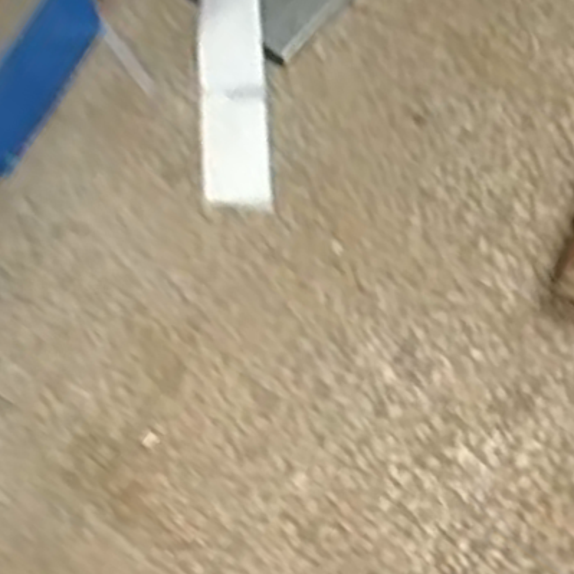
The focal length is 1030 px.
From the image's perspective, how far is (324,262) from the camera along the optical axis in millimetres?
914

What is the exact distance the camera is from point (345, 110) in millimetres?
954

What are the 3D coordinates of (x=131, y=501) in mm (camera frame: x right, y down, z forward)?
(-129, 178, 863)

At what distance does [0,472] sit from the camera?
0.871m

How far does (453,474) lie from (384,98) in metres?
0.349

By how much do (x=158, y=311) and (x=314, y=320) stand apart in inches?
5.40

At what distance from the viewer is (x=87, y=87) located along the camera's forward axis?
97.7cm

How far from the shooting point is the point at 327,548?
848 millimetres

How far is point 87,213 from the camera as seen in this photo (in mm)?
935

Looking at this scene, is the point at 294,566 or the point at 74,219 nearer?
the point at 294,566

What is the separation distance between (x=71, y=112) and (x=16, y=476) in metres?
0.342

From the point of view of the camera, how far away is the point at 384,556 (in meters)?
0.846

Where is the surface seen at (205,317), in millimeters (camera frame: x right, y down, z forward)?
(-72, 26, 903)

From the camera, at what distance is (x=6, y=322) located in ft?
2.979

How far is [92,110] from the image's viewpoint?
96.9 centimetres

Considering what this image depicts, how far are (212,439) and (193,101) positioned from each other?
31.9 cm

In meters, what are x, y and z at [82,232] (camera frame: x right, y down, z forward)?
(-0.186, -0.050, 0.930)

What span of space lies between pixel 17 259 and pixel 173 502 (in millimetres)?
261

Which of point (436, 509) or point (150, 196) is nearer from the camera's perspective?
point (436, 509)

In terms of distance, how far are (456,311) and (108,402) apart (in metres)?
0.313
